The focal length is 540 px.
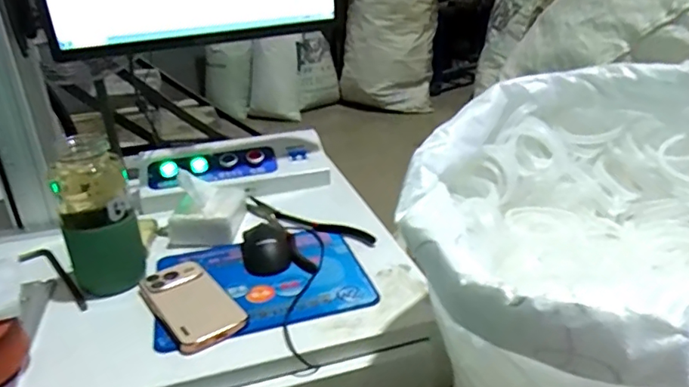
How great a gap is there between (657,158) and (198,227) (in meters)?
0.562

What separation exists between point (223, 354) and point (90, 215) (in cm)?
26.5

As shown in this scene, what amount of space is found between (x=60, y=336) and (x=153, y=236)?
0.203 metres

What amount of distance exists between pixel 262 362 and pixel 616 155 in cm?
41.0

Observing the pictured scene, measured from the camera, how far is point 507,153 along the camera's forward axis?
515 millimetres

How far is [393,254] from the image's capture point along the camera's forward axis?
0.703 metres

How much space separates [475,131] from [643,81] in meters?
0.167

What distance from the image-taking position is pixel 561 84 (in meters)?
0.541

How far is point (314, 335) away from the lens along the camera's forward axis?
0.574 m

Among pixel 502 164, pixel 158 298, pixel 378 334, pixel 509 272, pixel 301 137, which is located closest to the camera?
pixel 509 272

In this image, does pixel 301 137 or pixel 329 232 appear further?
pixel 301 137

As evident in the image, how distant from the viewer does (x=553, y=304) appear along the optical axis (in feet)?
0.907

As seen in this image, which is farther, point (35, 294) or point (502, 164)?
point (35, 294)

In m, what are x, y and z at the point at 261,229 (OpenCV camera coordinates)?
(-0.113, 0.049, 0.735)

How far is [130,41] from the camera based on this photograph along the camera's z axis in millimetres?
817

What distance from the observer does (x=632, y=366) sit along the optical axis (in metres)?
0.268

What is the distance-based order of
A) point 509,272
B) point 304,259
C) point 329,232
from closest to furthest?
point 509,272, point 304,259, point 329,232

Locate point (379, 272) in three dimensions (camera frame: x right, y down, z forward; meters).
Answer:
(0.044, 0.100, 0.678)

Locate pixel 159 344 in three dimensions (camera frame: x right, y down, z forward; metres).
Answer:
(-0.197, 0.161, 0.571)

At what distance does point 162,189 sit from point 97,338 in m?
0.334

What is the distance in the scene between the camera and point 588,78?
0.535m

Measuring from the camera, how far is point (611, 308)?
0.268 metres
